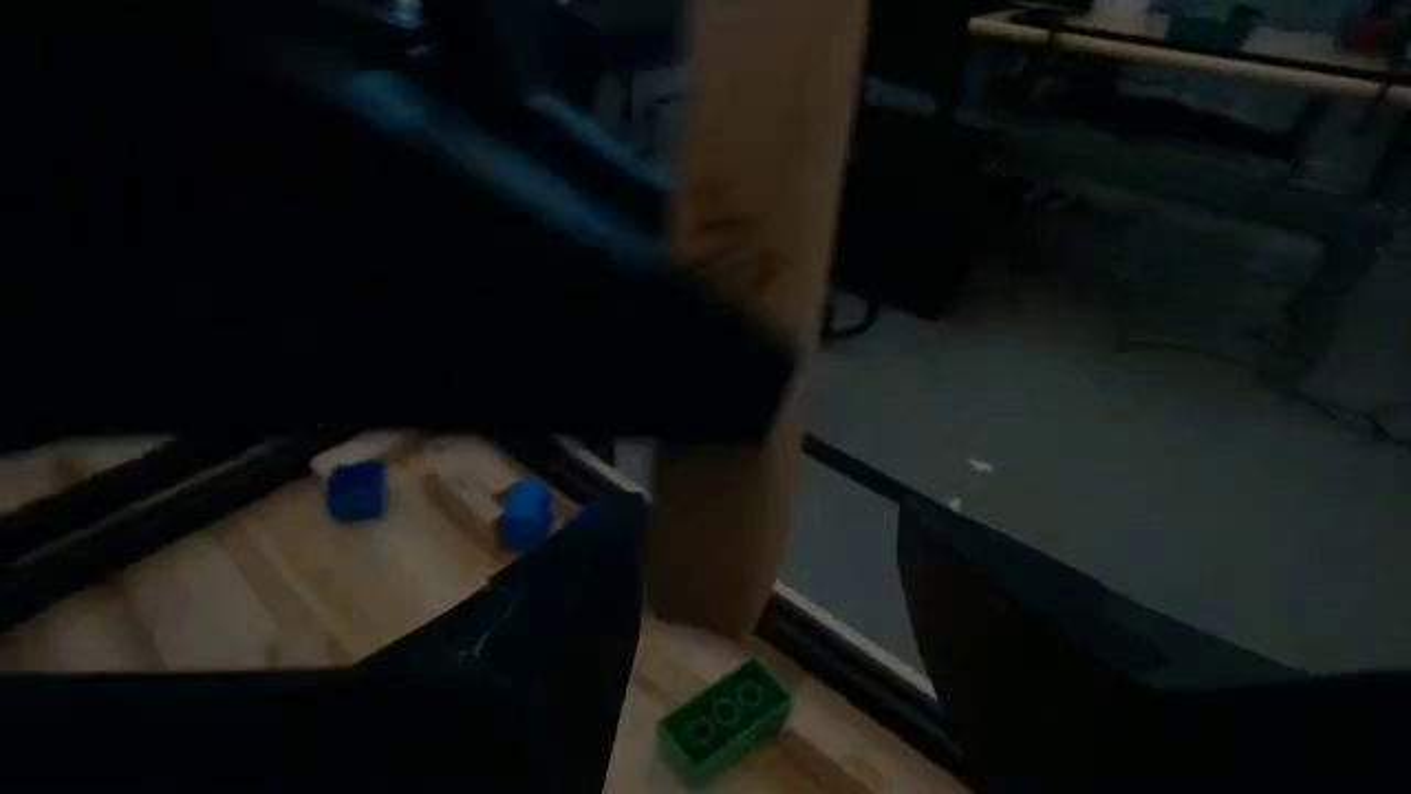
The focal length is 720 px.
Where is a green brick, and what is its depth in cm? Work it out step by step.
Pixel: (728, 720)
Edge pixels: (703, 690), (744, 753)
Size in pixels = √((744 - 703)² + (753 - 690)²) = 75 px
True size ≈ 3.5 cm
Distance from the camera = focal length × true size / size in pixels = 720 × 3.5 / 75 = 33.6 cm
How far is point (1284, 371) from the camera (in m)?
2.203
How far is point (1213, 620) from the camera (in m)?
1.441
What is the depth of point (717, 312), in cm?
7.0
